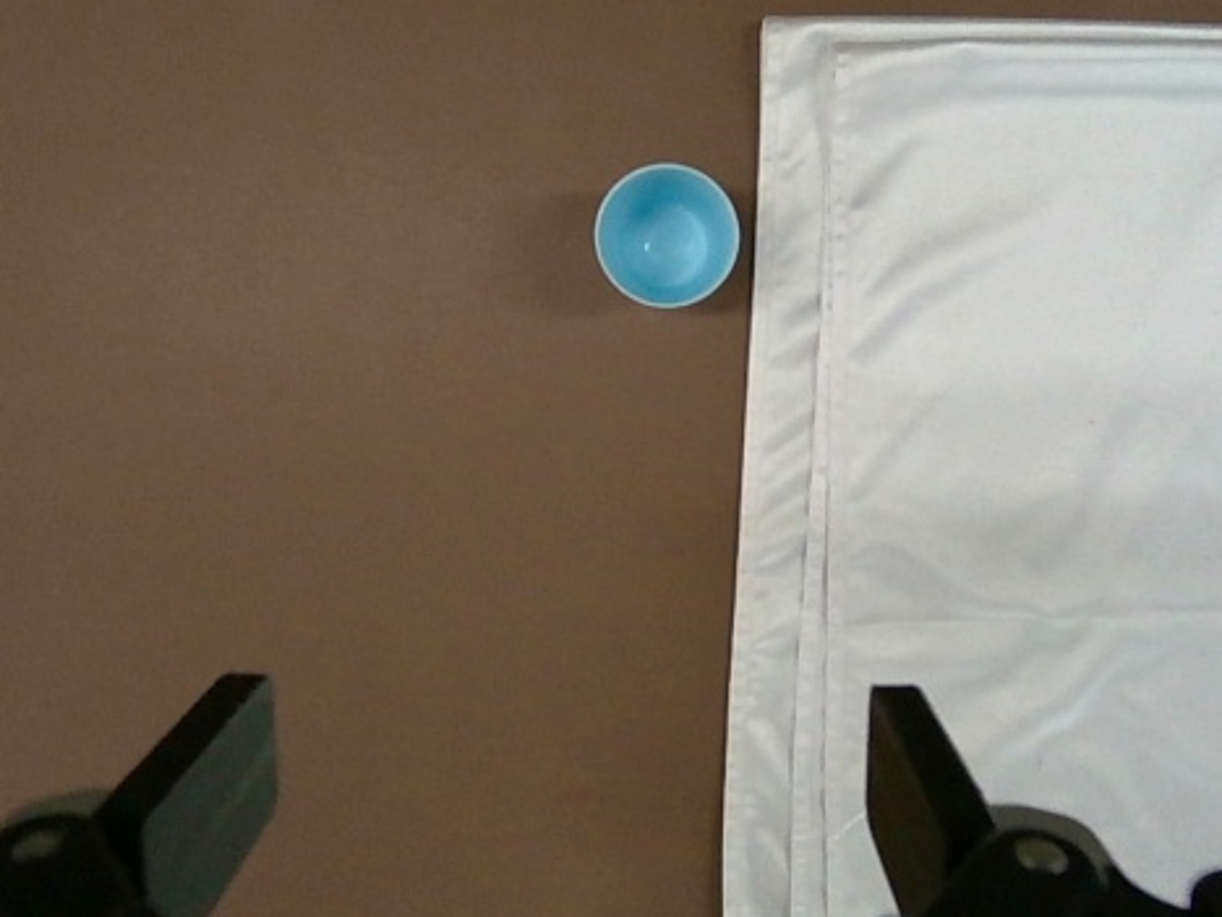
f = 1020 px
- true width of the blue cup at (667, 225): 8 centimeters
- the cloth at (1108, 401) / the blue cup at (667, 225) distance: 29 centimeters
